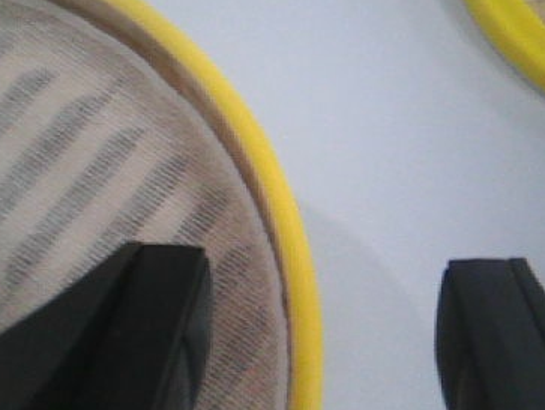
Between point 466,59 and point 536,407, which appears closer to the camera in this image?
point 536,407

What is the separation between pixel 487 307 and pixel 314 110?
8.78 inches

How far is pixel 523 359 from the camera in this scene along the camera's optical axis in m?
0.088

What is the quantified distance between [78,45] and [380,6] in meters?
0.142

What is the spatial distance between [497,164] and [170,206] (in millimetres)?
152

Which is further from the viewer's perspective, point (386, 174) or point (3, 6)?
point (386, 174)

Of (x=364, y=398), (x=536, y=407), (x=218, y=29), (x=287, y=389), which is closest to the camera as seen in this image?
(x=536, y=407)

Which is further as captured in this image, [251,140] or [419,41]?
[419,41]

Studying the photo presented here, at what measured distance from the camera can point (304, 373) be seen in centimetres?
21.7

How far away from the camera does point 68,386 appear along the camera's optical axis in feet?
0.282

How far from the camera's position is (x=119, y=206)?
0.249 metres

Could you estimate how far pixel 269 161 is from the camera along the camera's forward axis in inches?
8.97

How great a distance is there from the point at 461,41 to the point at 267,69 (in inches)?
3.57

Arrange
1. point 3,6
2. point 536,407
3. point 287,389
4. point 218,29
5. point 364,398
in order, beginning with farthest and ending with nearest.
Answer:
point 218,29
point 364,398
point 3,6
point 287,389
point 536,407

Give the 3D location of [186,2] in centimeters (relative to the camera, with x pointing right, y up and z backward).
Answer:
(-3.8, 8.8, -31.9)

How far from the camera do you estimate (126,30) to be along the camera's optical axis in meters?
0.233

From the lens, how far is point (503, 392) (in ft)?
0.273

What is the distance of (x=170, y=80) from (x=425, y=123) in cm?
12.7

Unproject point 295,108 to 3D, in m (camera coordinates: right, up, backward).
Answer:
(0.010, 0.041, -0.314)

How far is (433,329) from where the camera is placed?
11.89 inches

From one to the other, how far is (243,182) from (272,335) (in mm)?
48

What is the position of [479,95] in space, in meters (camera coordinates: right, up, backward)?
(0.093, 0.049, -0.323)

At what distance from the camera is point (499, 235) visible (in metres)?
0.311
